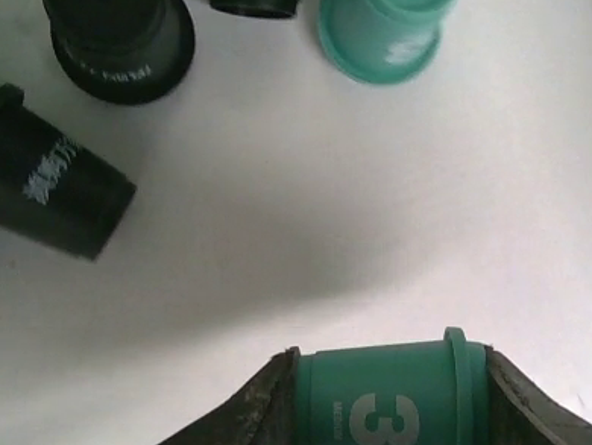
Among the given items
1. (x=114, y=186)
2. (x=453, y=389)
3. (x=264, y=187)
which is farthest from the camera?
(x=264, y=187)

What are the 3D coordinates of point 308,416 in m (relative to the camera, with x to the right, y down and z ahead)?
(0.003, 0.043, 0.127)

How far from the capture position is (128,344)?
179mm

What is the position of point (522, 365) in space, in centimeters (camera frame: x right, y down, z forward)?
(7.7, 4.8, 19.2)

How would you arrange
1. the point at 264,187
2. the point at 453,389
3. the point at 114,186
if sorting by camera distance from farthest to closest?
the point at 264,187
the point at 114,186
the point at 453,389

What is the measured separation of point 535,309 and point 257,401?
0.123 m

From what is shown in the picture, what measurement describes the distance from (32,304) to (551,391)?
16.8 centimetres

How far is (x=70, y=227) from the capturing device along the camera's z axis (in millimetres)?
155

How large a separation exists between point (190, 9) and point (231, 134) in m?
0.036

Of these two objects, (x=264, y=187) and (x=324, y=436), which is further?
(x=264, y=187)

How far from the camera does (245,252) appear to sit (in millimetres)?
182

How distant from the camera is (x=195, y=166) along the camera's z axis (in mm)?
179

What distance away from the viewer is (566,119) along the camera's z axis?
0.626 feet

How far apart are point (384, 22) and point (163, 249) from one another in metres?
0.088

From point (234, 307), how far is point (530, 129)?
110 mm

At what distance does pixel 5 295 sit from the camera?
0.175 meters

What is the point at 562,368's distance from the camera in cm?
19.4

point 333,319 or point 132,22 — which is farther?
point 333,319

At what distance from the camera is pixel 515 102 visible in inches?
7.45

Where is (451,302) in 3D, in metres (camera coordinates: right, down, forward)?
(0.051, 0.026, 0.189)

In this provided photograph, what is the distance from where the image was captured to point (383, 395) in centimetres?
12.4

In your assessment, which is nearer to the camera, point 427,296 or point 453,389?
point 453,389

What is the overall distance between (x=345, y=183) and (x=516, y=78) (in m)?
0.065
